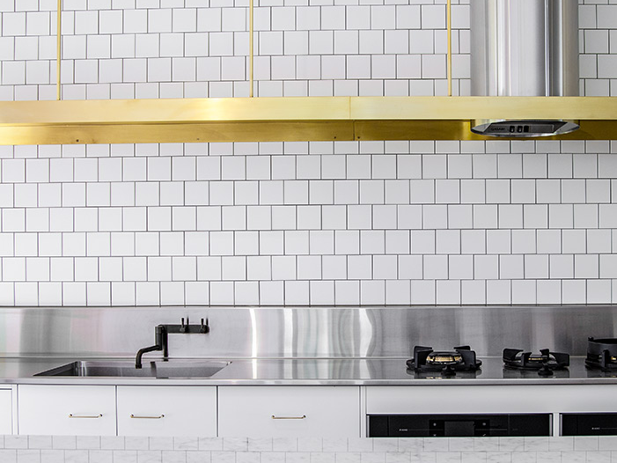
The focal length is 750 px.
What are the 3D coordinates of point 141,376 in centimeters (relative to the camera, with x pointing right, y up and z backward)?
(-66, -58, -296)

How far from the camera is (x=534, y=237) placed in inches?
130

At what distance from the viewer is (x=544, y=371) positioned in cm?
271

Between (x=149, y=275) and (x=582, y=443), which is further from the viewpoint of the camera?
(x=149, y=275)

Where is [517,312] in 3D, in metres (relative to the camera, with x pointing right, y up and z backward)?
(0.88, -0.34, -3.22)

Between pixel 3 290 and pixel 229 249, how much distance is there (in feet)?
3.37

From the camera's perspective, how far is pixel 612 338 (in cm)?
319

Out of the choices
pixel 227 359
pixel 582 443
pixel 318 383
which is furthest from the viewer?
pixel 227 359

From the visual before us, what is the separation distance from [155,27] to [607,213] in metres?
2.15

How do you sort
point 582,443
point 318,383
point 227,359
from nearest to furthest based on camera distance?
point 582,443 < point 318,383 < point 227,359

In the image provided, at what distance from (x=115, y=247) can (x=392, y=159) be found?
1285mm

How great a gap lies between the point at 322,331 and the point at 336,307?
0.12 meters

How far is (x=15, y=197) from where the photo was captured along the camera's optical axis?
3.30m

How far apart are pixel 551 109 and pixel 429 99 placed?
1.35 feet

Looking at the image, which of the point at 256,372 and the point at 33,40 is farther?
the point at 33,40

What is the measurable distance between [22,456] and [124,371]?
2.05m

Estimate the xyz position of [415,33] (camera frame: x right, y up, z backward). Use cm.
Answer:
(47, 87, -331)

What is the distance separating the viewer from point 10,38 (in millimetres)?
3297

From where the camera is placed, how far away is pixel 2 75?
330 cm

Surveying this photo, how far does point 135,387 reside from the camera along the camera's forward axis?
2615 mm

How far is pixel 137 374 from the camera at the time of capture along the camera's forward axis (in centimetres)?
300

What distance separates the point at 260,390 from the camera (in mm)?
2617

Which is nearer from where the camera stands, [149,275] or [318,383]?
[318,383]
